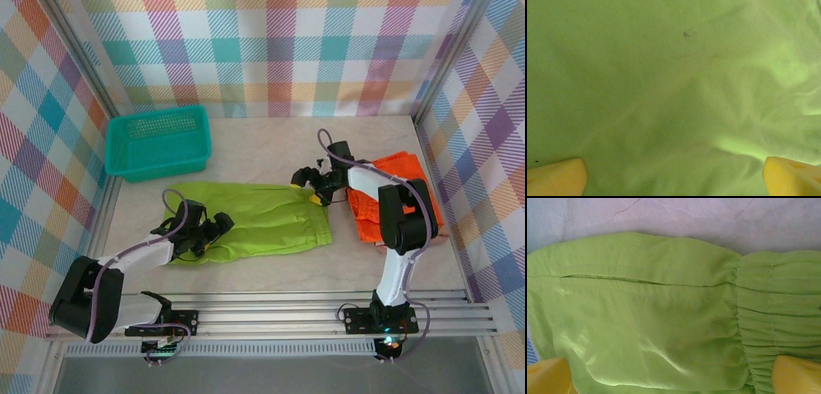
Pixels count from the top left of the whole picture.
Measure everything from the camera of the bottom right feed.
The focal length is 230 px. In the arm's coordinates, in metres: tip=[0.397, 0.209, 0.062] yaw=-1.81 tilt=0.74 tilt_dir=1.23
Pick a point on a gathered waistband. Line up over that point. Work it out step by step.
Gathered waistband: at (792, 299)
Spot straight below the gripper: (710, 336)
Error right in the picture: about 0.031 m
Error up in the picture: about 0.028 m
Picture right, in the arm's axes = (cos(yaw), sin(yaw)) = (cos(-1.81), sin(-1.81)) = (-0.237, -0.972)
Picture up, in the arm's axes = (-sin(yaw), cos(yaw)) = (0.972, -0.237)
Move = error right * picture right + error up * picture up = 0.031 * (-0.237, -0.972) + 0.028 * (0.972, -0.237) = (0.020, -0.037) m
New position = tip + move = (0.397, 0.209) + (0.020, -0.037) = (0.417, 0.172) m
Distance to move = sqrt(0.020^2 + (-0.037)^2) = 0.042 m
Lined up already (within 0.02 m)? 0.042 >= 0.02, so no
